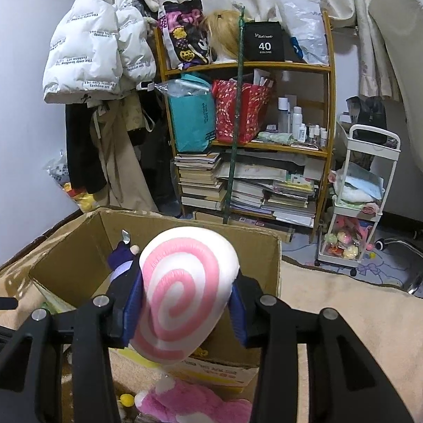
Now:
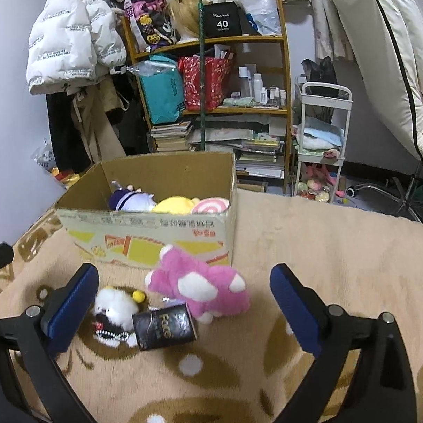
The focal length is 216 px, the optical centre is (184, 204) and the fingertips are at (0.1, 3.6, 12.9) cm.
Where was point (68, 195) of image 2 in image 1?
[49, 257]
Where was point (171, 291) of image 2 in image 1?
[166, 418]
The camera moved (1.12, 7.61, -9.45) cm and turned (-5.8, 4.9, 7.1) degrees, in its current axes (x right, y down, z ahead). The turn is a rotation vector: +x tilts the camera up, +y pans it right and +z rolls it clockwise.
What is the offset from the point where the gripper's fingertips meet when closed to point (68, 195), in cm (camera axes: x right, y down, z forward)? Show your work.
Match in image 1: (49, 257)
Lens distortion: too large to triangulate
Depth by eye ≈ 30.6 cm
Right of the camera ≈ -18.4 cm
Down from the camera ≈ -1.5 cm
From the fingertips = (right, down, depth) − fingertips = (-18.4, -1.5, 30.6) − (0.1, 3.6, 12.9) = (-18.5, -5.1, 17.7) cm
Is that point where the fingertips would close? no
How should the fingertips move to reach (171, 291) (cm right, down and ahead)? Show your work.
Match in image 1: (166, 418)
Lens distortion: too large to triangulate
Depth by eye ≈ 22.9 cm
Right of the camera ≈ -1.5 cm
Down from the camera ≈ 9.8 cm
From the fingertips = (right, down, depth) − fingertips = (-1.5, 9.8, 22.9) − (0.1, 3.6, 12.9) = (-1.6, 6.2, 10.0) cm
Is that point where the fingertips would close? no
